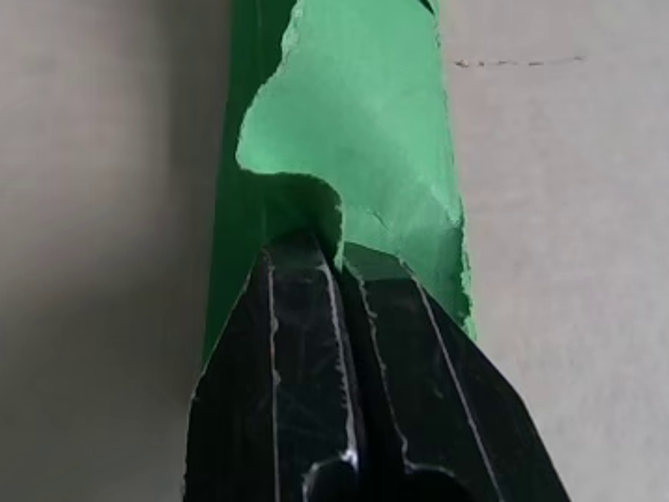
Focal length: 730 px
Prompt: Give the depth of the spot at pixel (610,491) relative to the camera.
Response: 109 millimetres

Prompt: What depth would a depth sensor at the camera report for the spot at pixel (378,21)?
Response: 117 millimetres

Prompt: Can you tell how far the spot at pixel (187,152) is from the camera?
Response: 104 millimetres

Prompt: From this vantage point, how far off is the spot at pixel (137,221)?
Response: 98 millimetres

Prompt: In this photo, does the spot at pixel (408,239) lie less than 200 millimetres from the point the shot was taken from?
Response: Yep

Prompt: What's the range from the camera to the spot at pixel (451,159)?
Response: 117 millimetres

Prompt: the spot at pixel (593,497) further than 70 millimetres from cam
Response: Yep

